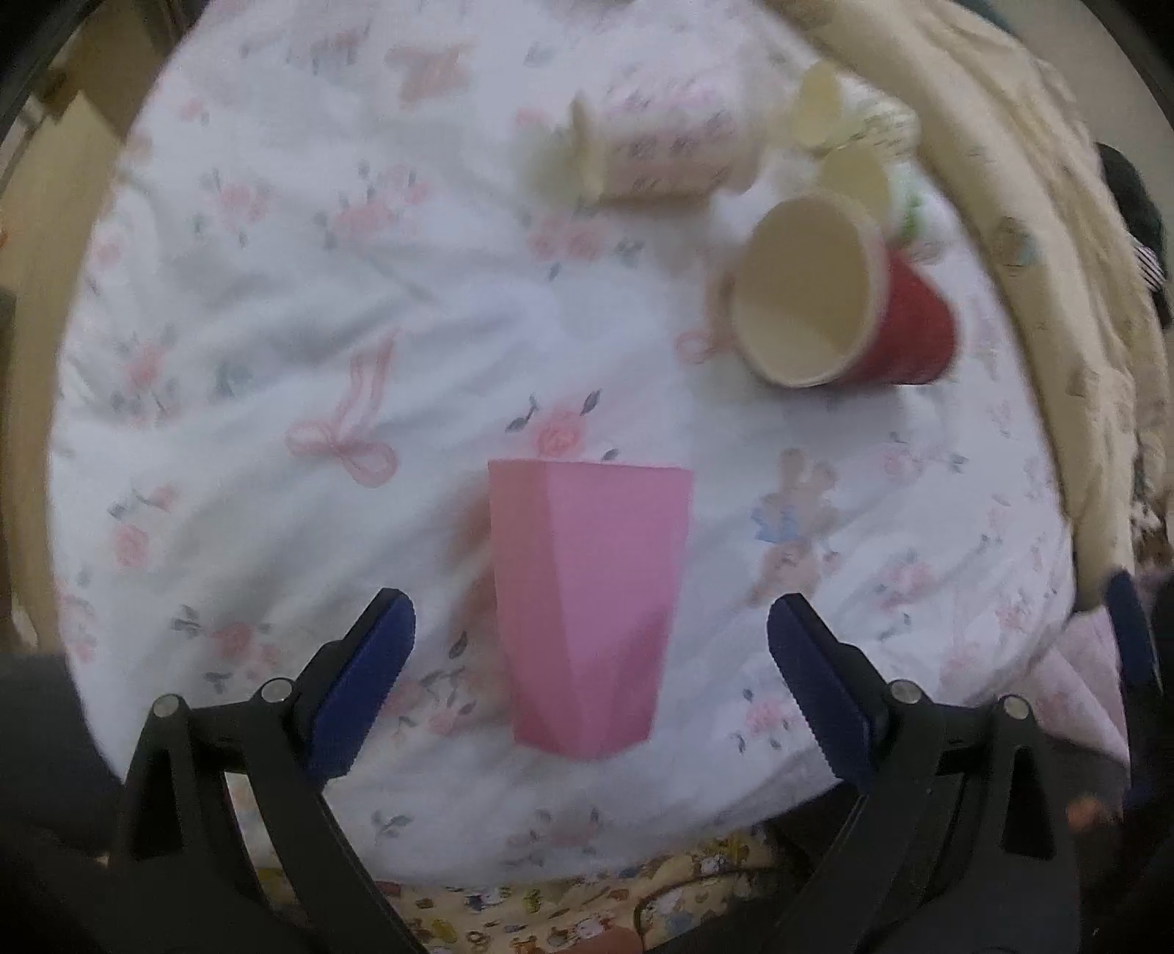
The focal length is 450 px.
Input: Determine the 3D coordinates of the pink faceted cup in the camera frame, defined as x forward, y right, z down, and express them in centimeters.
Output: 12.2, 0.1, 3.9
